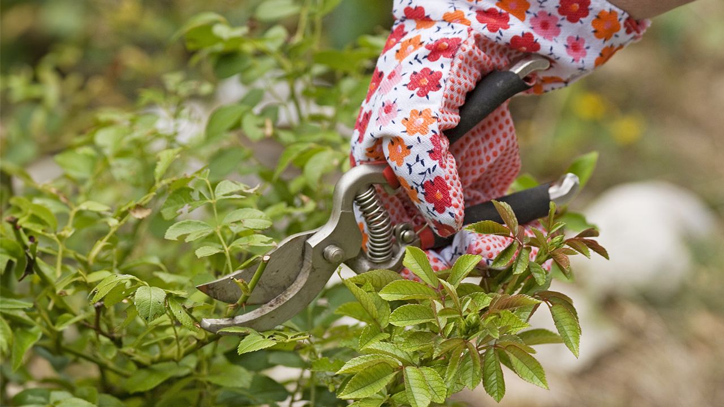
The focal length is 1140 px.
The camera depth at the curved cutting blade at (x=286, y=299) is 54.1 cm.
The distance from the camera to the coil spring on shears at (x=375, y=225) is 53.8 cm.
From the viewpoint of this photo, the black rubber handle grip at (x=516, y=200) is 56.6 cm away.
A string stretched from the coil spring on shears at (x=375, y=225) to the black rubber handle grip at (x=516, y=200) would measure 7.6 cm.
The pruning shears at (x=385, y=237) have a depth from the camera of 54.3 cm.
The estimated depth of the surface at (x=524, y=200) from the camera is 56.6 cm.
